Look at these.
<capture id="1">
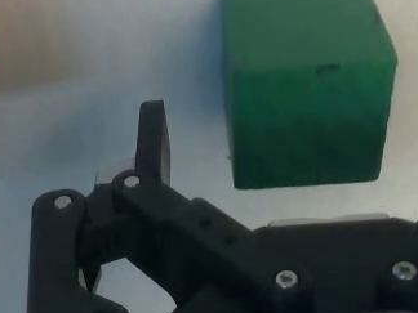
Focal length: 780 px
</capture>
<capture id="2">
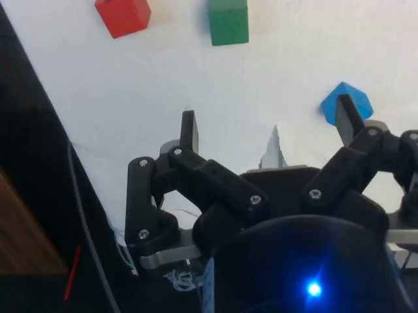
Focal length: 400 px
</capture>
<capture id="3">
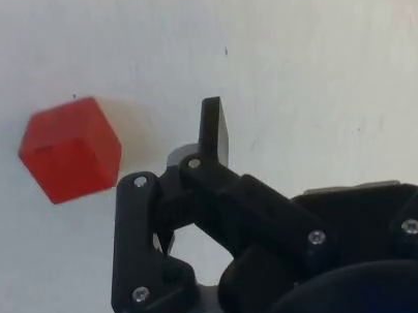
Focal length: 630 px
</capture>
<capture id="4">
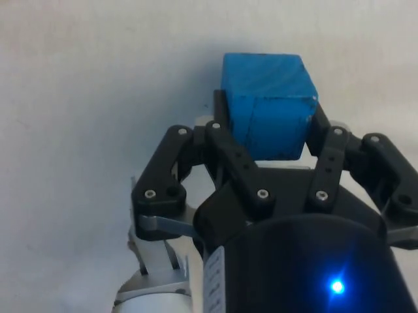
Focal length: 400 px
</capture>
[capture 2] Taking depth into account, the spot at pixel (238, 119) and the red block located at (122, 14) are 26.4 cm apart.
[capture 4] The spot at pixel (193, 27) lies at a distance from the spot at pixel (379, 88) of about 17.2 cm.
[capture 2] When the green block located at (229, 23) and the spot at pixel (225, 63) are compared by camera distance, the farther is the spot at pixel (225, 63).
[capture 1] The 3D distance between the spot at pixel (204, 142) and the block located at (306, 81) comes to 8.3 cm.
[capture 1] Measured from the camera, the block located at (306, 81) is 23.6 cm away.
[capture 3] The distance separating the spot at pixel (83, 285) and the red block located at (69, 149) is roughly 20.5 cm.
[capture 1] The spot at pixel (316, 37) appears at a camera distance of 24.4 cm.
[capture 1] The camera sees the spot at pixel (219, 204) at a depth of 33.4 cm.
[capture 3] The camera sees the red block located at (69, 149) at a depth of 42.5 cm.
